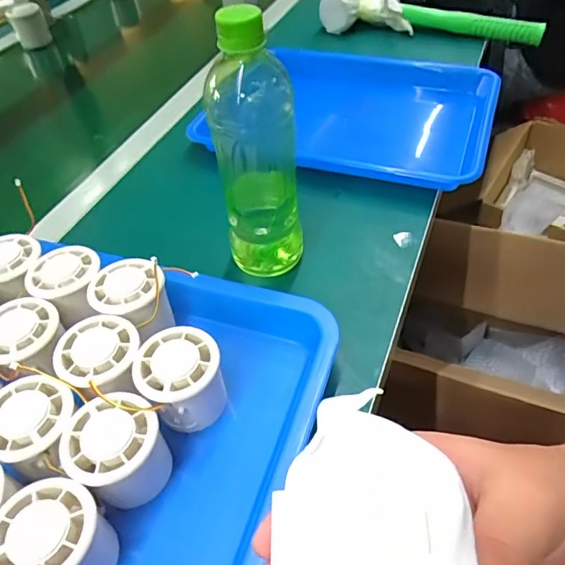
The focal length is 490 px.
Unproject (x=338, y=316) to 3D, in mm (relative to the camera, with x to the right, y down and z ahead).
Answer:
(48, 29, 417)

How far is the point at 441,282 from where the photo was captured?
0.97 meters

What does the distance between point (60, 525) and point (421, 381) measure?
57.4 centimetres

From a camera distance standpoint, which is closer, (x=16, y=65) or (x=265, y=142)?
(x=265, y=142)

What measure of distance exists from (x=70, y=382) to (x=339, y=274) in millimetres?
240

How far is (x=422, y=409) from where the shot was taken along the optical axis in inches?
29.30

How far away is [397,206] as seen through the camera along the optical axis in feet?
1.64

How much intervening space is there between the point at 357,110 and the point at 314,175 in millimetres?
208

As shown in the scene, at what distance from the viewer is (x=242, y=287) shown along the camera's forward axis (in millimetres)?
393

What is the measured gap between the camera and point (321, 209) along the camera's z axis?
1.645 ft

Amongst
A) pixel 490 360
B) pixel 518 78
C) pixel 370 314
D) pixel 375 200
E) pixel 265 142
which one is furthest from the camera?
pixel 518 78

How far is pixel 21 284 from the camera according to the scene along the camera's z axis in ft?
1.25

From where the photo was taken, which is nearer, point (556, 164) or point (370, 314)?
point (370, 314)

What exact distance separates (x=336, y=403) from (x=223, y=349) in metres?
0.18

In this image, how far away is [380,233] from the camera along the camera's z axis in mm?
476

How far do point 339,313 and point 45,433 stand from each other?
239 mm

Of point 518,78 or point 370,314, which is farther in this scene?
point 518,78

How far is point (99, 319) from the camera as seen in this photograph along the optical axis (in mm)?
350

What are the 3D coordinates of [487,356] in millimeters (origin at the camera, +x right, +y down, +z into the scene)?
(446, 161, 1048)

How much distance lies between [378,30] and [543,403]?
2.079ft

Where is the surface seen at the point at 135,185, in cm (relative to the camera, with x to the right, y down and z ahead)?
(-15.1, -10.0, 50.3)

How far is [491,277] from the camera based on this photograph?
945mm

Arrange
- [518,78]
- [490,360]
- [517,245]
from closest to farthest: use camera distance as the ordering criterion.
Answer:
[517,245] → [490,360] → [518,78]
